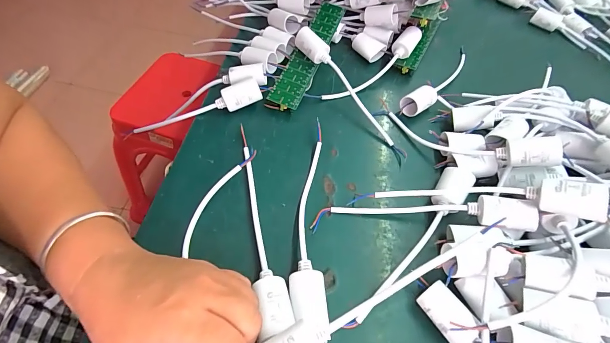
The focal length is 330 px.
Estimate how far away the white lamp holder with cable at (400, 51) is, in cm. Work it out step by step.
Edges: (297, 37), (421, 32)
Real size ≈ 16.9 cm
Size in pixels = √((421 - 297)² + (37 - 32)²) = 124 px
Depth = focal length × real size / size in pixels = 330 × 16.9 / 124 = 45.0 cm
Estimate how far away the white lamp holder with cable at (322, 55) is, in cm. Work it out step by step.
Edges: (295, 38), (404, 157)
Real size ≈ 20.4 cm
Size in pixels = √((404 - 295)² + (157 - 38)²) = 161 px
Depth = focal length × real size / size in pixels = 330 × 20.4 / 161 = 41.8 cm
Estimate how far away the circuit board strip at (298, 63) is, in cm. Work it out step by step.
Edges: (337, 6), (277, 109)
Real size ≈ 16.5 cm
Size in pixels = √((337 - 277)² + (109 - 6)²) = 119 px
Depth = focal length × real size / size in pixels = 330 × 16.5 / 119 = 45.8 cm
